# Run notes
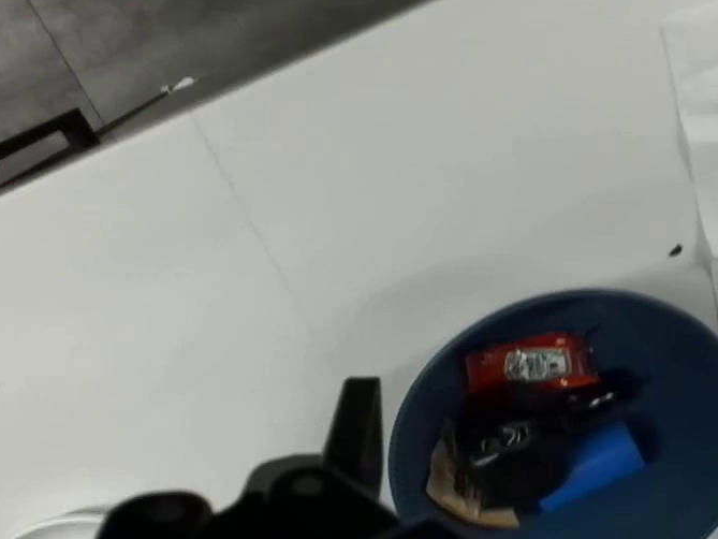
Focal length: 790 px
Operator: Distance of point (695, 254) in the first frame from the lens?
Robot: 38.8 cm
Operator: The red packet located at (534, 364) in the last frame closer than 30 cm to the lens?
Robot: No
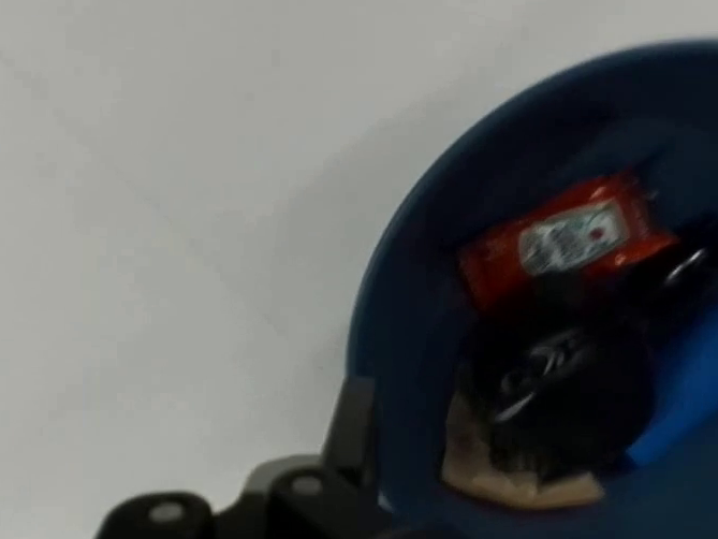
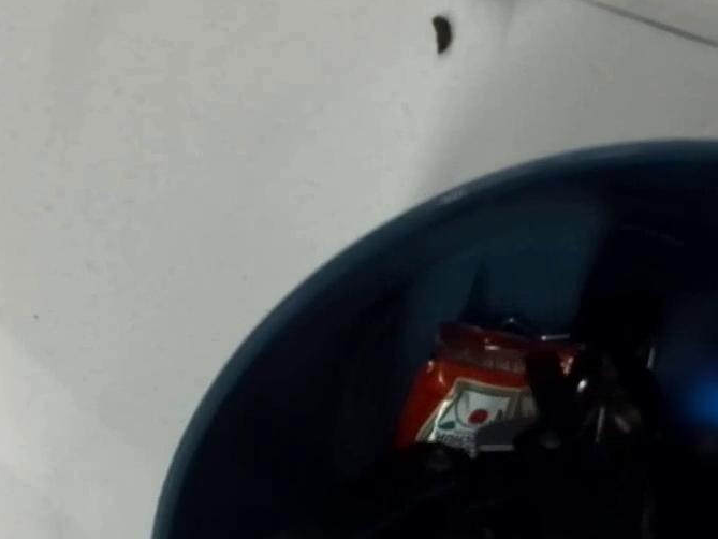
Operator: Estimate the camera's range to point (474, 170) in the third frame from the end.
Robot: 37.5 cm
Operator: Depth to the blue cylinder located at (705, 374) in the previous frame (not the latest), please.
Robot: 24.6 cm
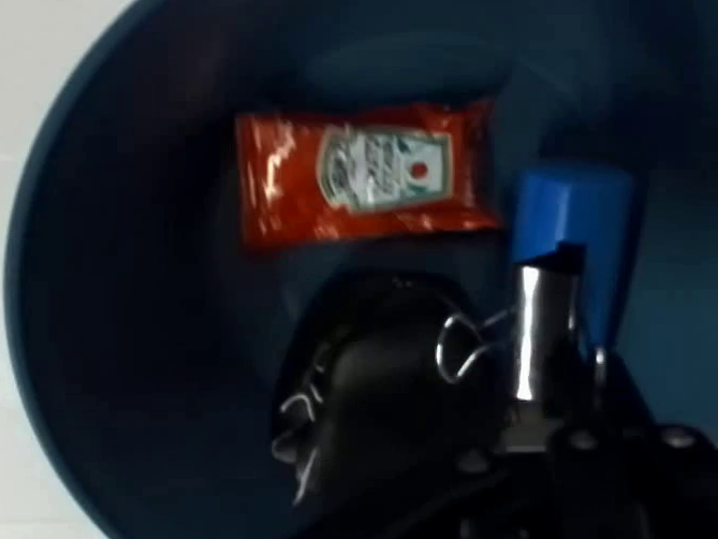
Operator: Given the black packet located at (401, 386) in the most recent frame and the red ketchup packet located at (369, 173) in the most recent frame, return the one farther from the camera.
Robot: The red ketchup packet
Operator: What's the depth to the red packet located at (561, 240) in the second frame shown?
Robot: 24.4 cm
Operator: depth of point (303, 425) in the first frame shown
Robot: 42.9 cm
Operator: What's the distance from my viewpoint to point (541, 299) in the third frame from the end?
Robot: 24.2 cm
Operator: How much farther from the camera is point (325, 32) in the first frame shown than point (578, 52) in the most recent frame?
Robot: 103.5 cm
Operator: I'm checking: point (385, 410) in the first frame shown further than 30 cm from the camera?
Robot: Yes
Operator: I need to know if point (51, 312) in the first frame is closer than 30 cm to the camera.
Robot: No
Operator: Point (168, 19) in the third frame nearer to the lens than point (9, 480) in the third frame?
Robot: Yes
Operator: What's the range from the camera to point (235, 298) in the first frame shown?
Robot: 40.2 cm
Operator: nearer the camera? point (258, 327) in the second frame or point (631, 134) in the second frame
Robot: Point (631, 134) in the second frame
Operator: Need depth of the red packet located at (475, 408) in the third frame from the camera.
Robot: 17.2 cm
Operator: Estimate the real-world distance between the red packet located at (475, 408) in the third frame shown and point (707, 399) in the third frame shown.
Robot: 5.2 cm
